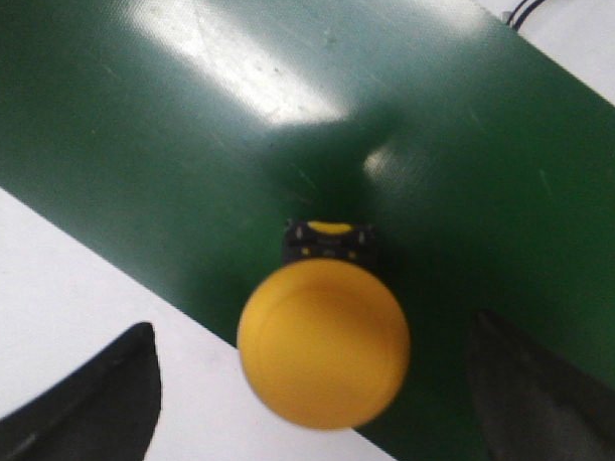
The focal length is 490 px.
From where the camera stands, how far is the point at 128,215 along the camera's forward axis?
0.597 ft

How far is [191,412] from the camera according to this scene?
27.2 cm

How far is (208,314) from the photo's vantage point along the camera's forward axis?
18.6cm

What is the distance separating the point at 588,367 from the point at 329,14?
155 millimetres

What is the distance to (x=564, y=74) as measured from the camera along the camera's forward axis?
0.540ft

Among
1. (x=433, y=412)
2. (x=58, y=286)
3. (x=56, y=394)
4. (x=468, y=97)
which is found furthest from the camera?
(x=58, y=286)

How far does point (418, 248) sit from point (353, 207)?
0.090 ft

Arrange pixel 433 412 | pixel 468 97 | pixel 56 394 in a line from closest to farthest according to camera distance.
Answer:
1. pixel 56 394
2. pixel 468 97
3. pixel 433 412

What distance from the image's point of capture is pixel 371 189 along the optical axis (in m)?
0.175

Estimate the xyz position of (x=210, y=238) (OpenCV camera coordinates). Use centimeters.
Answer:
(-3.5, 0.3, 18.1)

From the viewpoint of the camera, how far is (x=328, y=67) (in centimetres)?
16.9

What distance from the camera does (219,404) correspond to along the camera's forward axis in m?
0.271

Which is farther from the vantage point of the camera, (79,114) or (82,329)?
(82,329)

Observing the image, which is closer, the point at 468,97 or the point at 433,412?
the point at 468,97

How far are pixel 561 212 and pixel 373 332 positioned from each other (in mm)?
106

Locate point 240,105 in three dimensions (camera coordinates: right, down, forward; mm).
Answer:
(-24, -44, 173)

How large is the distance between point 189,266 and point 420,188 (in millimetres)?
88

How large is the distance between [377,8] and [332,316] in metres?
0.113

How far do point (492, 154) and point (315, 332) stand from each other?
10.5 centimetres

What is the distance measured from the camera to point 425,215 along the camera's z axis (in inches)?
6.92

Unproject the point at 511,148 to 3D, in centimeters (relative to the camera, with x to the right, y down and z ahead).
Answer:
(7.0, -2.8, 17.0)

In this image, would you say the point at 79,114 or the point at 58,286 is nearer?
the point at 79,114

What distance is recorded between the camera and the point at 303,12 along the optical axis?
0.547 ft
